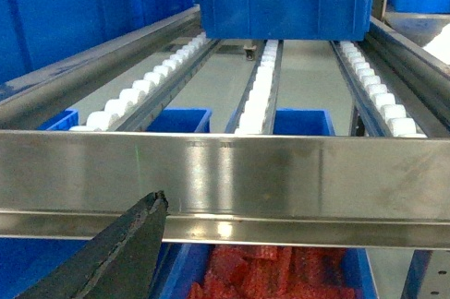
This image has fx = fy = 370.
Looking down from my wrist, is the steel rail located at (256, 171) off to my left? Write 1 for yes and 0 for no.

1

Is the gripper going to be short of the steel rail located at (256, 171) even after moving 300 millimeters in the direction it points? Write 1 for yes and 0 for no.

0

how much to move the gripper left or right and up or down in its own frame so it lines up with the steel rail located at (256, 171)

left: 28 millimeters, down: 96 millimeters

